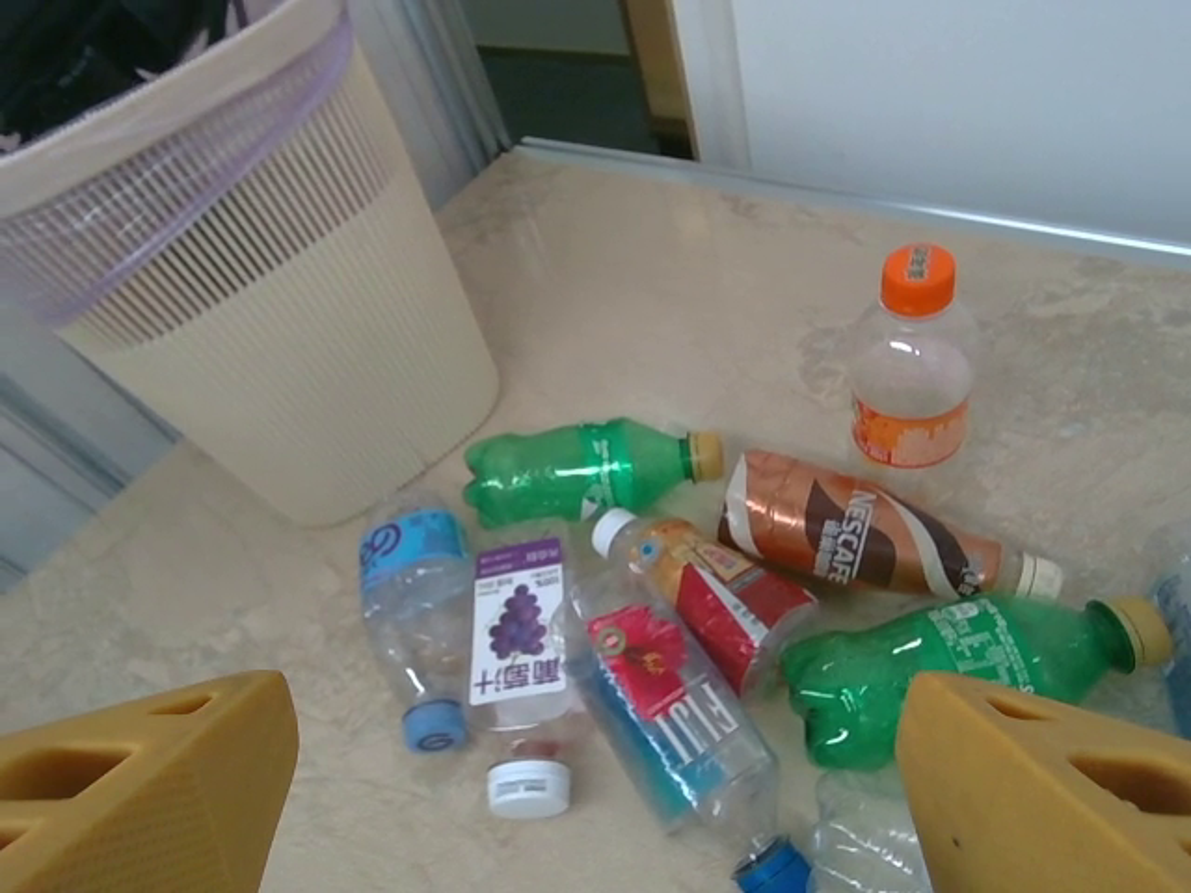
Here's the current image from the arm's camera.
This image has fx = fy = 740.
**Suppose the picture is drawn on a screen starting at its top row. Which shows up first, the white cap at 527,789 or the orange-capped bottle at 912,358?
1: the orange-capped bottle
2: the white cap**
1: the orange-capped bottle

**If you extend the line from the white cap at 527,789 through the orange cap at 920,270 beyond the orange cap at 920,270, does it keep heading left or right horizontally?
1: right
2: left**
1: right

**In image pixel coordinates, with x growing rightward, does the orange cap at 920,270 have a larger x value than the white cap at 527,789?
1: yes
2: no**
1: yes

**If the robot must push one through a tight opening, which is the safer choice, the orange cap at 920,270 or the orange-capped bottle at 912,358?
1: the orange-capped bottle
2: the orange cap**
2: the orange cap

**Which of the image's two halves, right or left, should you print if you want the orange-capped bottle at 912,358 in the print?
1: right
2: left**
1: right

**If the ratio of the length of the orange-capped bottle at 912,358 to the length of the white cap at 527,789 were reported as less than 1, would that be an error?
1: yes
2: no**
1: yes

